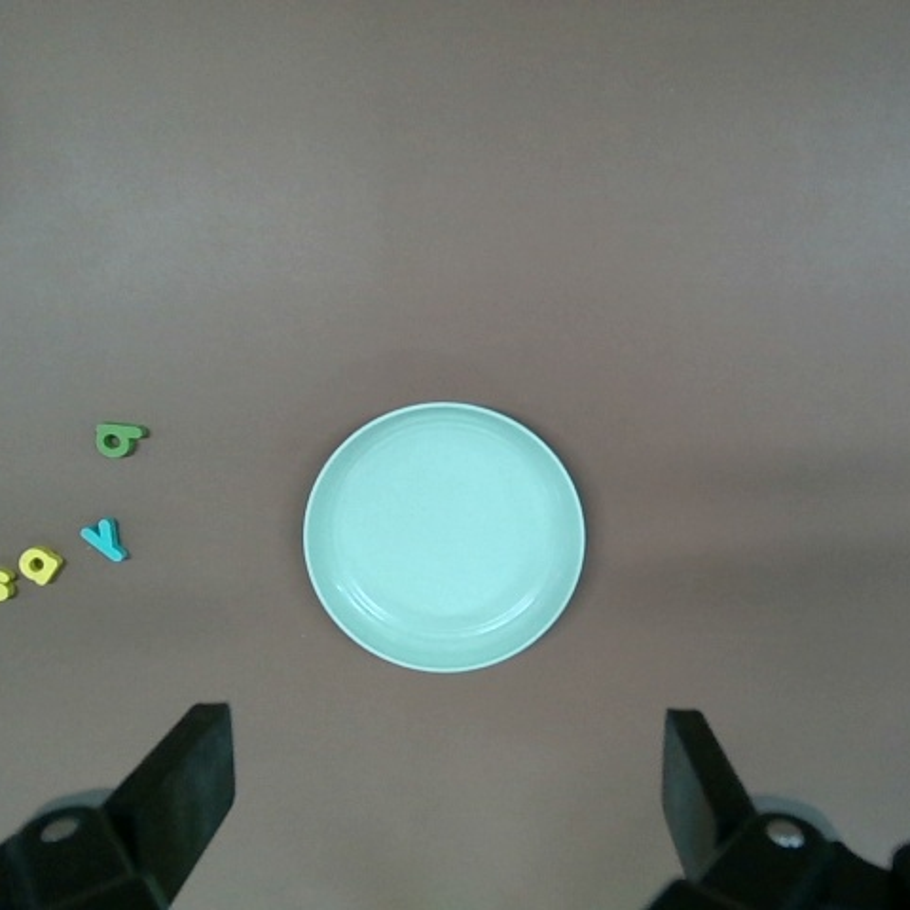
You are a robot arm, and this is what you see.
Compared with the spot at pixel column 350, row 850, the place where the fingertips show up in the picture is higher.
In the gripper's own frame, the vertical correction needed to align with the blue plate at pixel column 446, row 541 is 4.5cm down.
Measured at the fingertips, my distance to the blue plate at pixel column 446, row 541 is 37.7cm.
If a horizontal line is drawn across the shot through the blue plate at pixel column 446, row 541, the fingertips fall below it.
